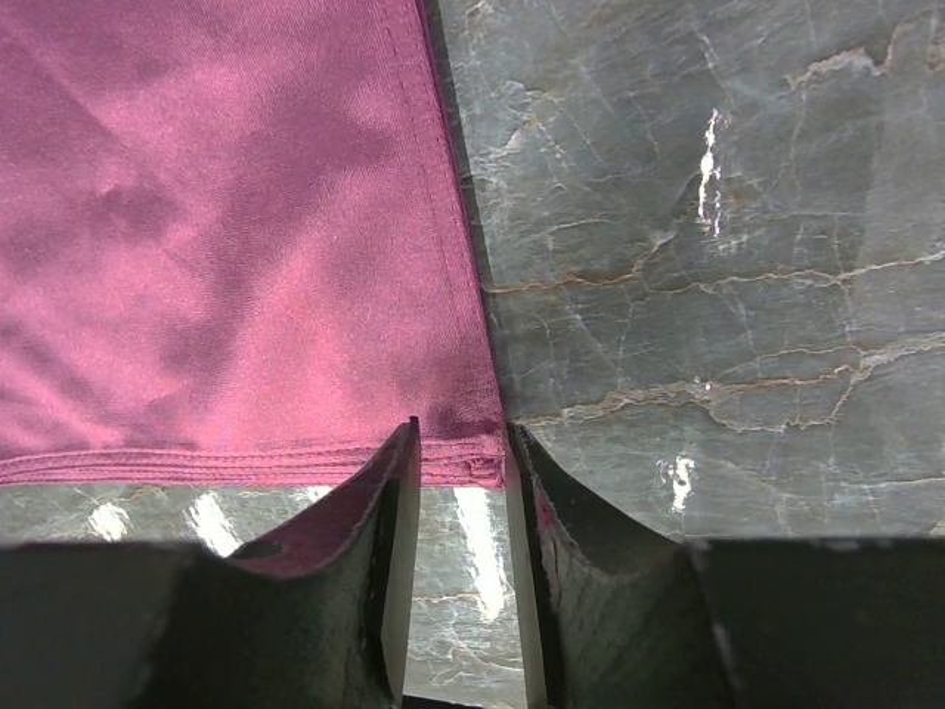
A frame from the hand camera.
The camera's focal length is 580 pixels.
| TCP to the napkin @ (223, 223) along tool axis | 4.2 centimeters |
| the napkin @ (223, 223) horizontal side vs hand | left |
